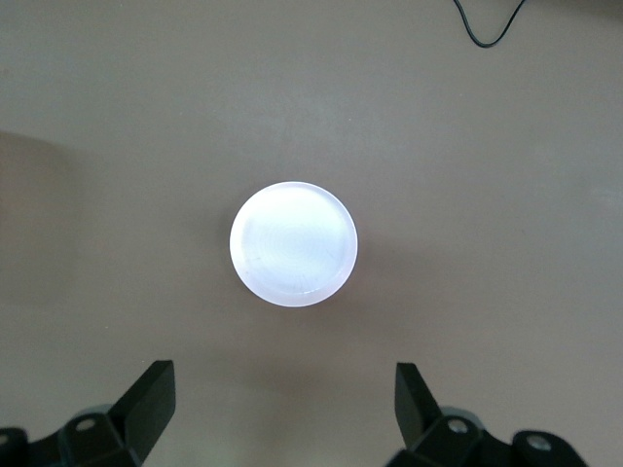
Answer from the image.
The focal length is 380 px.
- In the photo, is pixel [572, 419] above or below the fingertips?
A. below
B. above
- A
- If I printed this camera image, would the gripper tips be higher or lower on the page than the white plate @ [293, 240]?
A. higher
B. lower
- B
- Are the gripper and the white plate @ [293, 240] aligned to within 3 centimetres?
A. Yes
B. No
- A
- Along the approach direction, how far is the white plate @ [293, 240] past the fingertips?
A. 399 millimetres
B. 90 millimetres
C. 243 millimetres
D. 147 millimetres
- A
